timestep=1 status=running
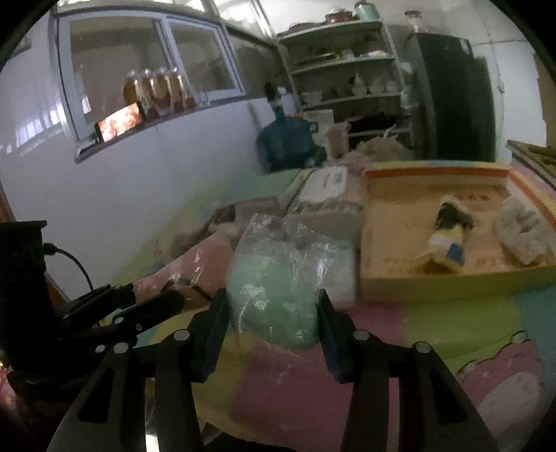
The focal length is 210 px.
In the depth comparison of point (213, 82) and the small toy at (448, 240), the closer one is the small toy at (448, 240).
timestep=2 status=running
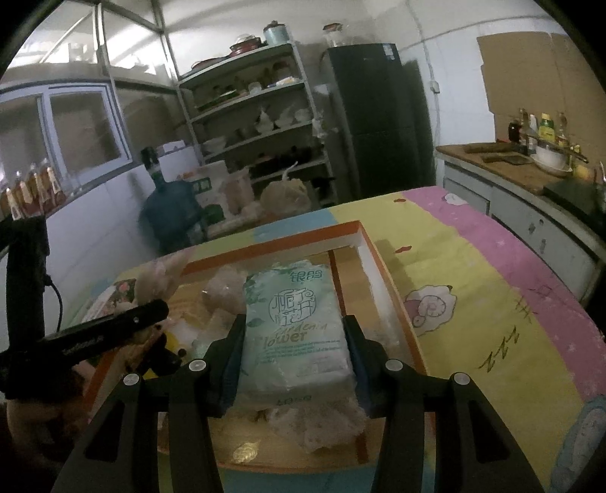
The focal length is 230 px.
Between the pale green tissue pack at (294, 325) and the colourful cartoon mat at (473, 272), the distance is nineteen centimetres.
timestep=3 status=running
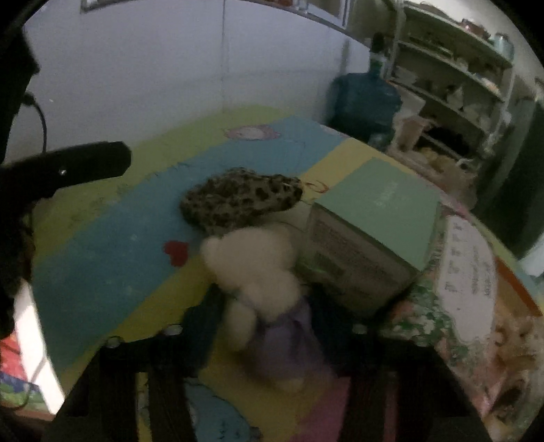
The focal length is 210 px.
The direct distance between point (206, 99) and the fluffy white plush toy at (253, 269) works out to thirty-eight centimetres.
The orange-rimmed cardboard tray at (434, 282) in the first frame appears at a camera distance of thirteen centimetres.
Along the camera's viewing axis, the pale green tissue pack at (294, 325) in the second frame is ten centimetres out.
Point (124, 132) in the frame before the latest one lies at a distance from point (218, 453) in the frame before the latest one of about one hundred forty-three centimetres.
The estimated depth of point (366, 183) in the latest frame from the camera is twelve centimetres.
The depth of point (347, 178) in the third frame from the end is twenty-five centimetres.
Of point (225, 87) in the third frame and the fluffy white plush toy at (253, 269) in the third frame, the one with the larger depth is point (225, 87) in the third frame.
